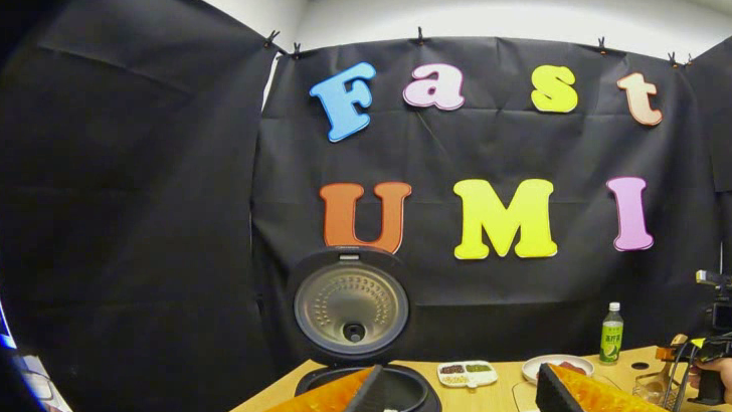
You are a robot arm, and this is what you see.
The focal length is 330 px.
> Say how far the divided dish at pixel (467, 374) is from the point at (364, 76). (in centimetres)
Approx. 119.3 cm
> Which would the camera see as farther away: the point at (364, 76) or the divided dish at pixel (467, 374)?
The point at (364, 76)
> How much distance separates the camera from the point at (696, 219) (centimetres)?
Approx. 68.6 cm
> What is the depth value of the point at (235, 104) (centimetres)?
Approx. 107.0 cm
> Work out how far the point at (482, 368) is from the camera's viewpoint. (in centimetres)
Approx. 71.8 cm
> How far off is the point at (644, 248) from whoever took this picture (centimetres)?
Approx. 75.7 cm
> Determine whether the point at (443, 144) is located at a distance greater than 200 cm from the camera.
No
> i need the depth for the point at (639, 191)
(in centimetres)
Approx. 78.8 cm
